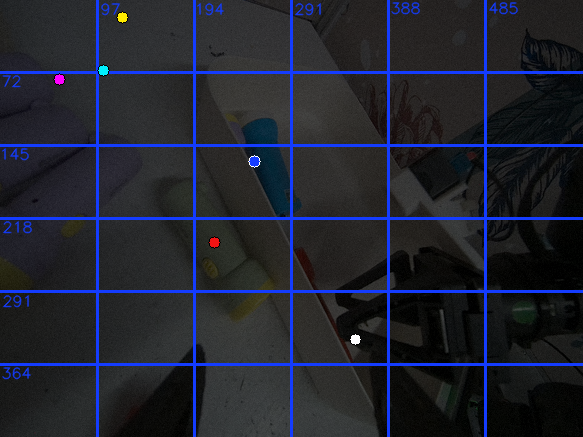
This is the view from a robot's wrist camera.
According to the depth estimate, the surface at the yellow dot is 0.283 m from the camera.
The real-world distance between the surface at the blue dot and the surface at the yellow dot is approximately 0.228 m.
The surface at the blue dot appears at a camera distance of 0.283 m.
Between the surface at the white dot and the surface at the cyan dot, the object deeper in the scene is the surface at the cyan dot.
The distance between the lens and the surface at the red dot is 0.206 m.
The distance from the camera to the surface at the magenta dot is 0.217 m.
